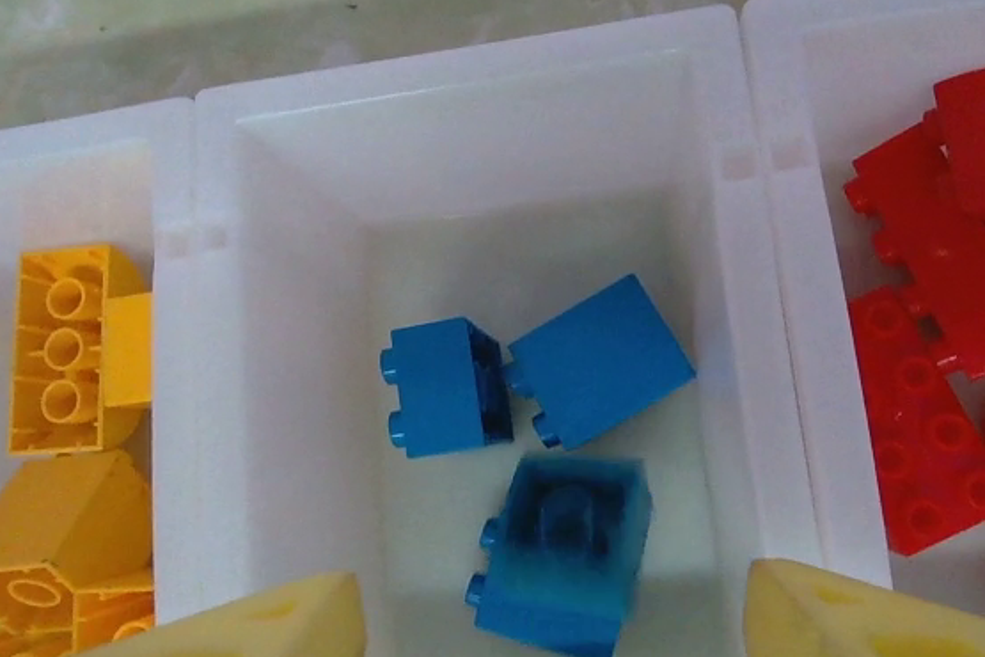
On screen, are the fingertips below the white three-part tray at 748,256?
yes
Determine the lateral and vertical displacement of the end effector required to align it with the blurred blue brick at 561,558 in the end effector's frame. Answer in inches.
right by 0.2 inches, then down by 2.5 inches
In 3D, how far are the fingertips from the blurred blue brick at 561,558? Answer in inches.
3.9 inches
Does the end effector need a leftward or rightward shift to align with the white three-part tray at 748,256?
right
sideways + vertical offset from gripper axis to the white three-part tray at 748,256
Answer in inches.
right by 1.5 inches, then up by 1.1 inches
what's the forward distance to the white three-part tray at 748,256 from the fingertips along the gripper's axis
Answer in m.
0.059 metres
